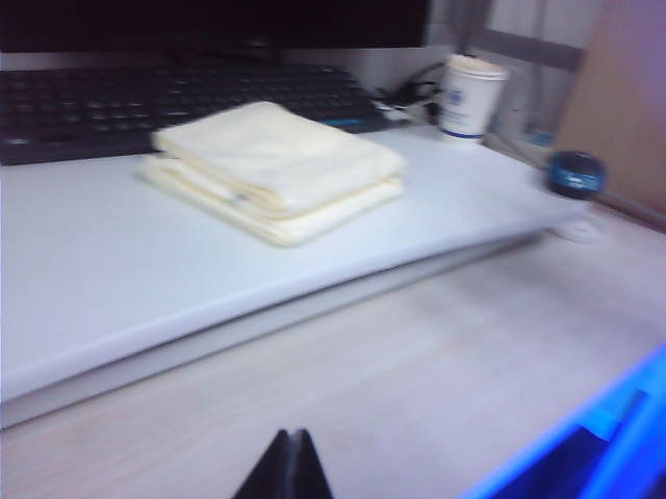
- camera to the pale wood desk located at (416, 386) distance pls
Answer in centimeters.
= 31.9
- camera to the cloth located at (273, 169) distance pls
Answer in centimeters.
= 38.6
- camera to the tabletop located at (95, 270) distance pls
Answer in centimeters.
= 30.0
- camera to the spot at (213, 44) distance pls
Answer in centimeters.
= 54.9
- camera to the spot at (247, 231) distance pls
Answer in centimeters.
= 36.4
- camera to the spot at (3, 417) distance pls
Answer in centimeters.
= 24.6
